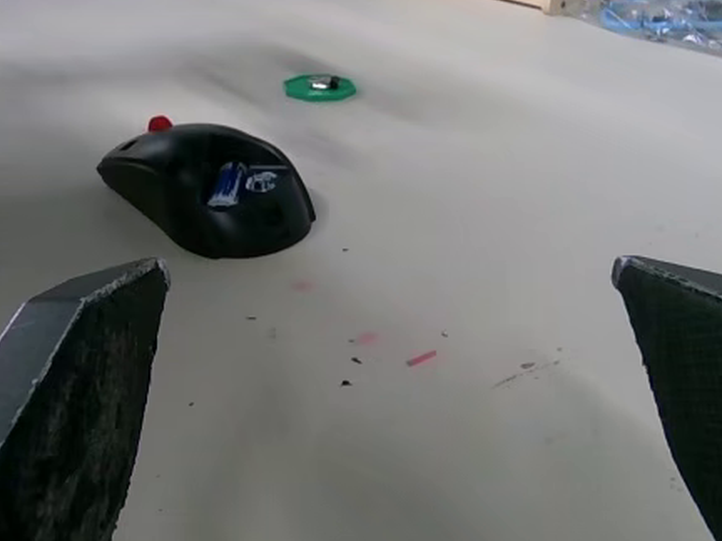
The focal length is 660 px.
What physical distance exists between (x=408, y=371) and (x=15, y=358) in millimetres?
145

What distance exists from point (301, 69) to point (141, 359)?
0.425 meters

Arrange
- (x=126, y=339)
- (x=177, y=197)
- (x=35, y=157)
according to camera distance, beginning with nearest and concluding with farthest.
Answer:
(x=126, y=339), (x=177, y=197), (x=35, y=157)

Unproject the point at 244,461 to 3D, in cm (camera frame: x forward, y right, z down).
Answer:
(16.6, -2.9, 4.8)

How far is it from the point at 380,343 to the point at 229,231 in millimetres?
75

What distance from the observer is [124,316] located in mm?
84

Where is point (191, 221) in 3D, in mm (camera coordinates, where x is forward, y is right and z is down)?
(245, -64, -19)

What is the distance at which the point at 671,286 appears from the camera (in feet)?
0.297

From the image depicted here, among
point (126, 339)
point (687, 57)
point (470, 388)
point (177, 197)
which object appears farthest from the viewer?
point (687, 57)

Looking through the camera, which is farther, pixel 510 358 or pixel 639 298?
pixel 510 358

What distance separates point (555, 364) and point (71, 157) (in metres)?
0.257

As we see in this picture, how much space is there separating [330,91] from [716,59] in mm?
360

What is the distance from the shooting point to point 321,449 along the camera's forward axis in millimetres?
171

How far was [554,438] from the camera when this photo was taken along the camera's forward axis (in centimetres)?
17.7

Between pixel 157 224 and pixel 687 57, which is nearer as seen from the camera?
pixel 157 224

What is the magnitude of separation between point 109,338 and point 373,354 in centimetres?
13.3

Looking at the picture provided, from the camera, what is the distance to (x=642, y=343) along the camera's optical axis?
0.101m

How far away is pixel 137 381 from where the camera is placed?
0.290ft

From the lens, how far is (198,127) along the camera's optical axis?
27.7 centimetres

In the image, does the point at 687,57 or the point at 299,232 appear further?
the point at 687,57

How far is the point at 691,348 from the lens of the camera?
85 millimetres

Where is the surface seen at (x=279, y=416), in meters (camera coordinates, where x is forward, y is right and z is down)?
(0.180, -0.022, 0.040)

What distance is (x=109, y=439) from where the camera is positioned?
77mm
